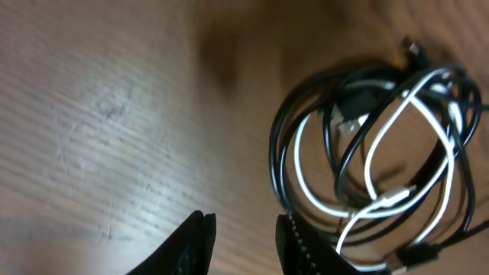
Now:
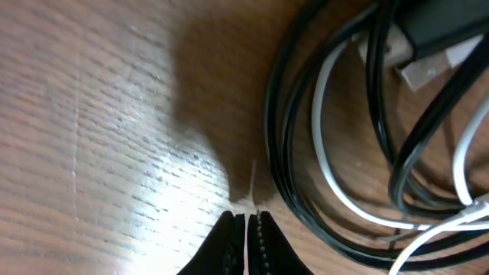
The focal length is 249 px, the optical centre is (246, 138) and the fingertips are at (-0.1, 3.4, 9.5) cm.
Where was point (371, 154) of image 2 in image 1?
[324, 169]
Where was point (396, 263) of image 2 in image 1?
[340, 239]
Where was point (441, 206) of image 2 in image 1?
[362, 202]
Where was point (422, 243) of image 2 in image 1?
[350, 226]
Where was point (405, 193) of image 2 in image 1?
[344, 194]
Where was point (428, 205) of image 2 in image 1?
[356, 201]
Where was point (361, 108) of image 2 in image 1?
[319, 144]
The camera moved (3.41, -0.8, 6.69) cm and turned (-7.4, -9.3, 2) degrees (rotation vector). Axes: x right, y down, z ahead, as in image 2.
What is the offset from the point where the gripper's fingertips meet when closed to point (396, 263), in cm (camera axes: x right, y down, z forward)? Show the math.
Same point in image 1: (340, 239)
Lens distortion: small
With the camera's turn undone = (340, 239) rotated by (7.4, 9.3, -2) degrees = (387, 205)
Disparity in y = 205 − 263 = -58 px
Pixels from centre = 205 − 138 = 67 px
Depth = (focal length × move down − pixels from centre × move ahead) ÷ disparity = (249 × (-0.8) − 67 × 6.69) ÷ (-58) = (-199.2 − 448.23) ÷ (-58) = -647.43 ÷ (-58) = 11.2 cm
Right of the camera ≈ 6.9 cm
Down from the camera ≈ 5.7 cm
Offset = (right, down, depth) − fingertips = (6.9, 5.7, 11.2) − (-0.1, 3.4, 9.5) = (7.0, 2.3, 1.7) cm
Is that point where the fingertips would close? no
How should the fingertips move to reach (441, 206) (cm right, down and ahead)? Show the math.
Same point in image 1: (362, 202)
Lens distortion: small
With the camera's turn undone = (362, 202) rotated by (7.4, 9.3, -2) degrees = (414, 168)
Disparity in y = 168 − 206 = -38 px
Pixels from centre = 168 − 138 = 30 px
Depth = (focal length × move down − pixels from centre × move ahead) ÷ disparity = (249 × (-0.8) − 30 × 6.69) ÷ (-38) = (-199.2 − 200.7) ÷ (-38) = -399.9 ÷ (-38) = 10.5 cm
Right of the camera = (x − centre x) × depth ÷ focal length = (441 − 246) × 10.5 ÷ 249 = 8.2 cm
Down from the camera = (y − centre y) × depth ÷ focal length = (206 − 138) × 10.5 ÷ 249 = 2.9 cm
Offset = (right, down, depth) − fingertips = (8.2, 2.9, 10.5) − (-0.1, 3.4, 9.5) = (8.3, -0.5, 1.0) cm
Is that point where the fingertips would close? no
